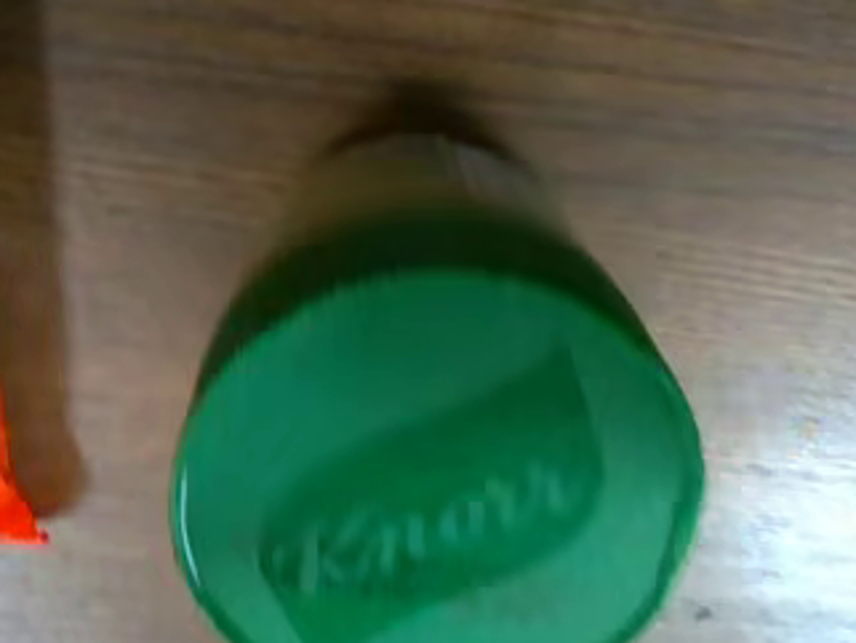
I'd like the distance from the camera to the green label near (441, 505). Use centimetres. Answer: 10.6
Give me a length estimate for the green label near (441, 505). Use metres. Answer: 0.045
